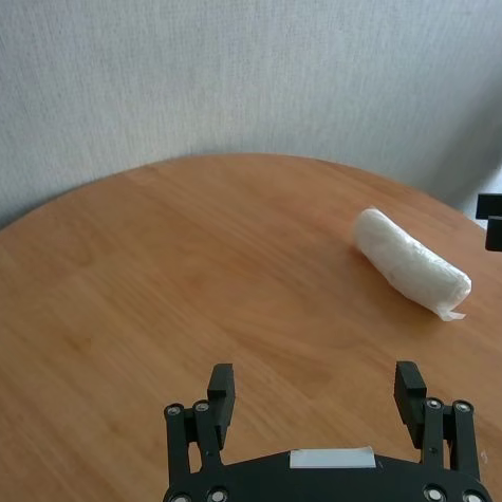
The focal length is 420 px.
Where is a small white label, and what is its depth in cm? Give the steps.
Location: (301, 459)
Endpoints: (289, 458), (373, 457)
Apparent size = √((373 - 289)² + (458 - 457)²) = 84 px
True size ≈ 2.3 cm
Depth = focal length · true size / apparent size = 420 · 2.3 / 84 = 11.5 cm
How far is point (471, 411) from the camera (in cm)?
13.7
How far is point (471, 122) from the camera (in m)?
0.95
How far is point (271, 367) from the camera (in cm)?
33.1
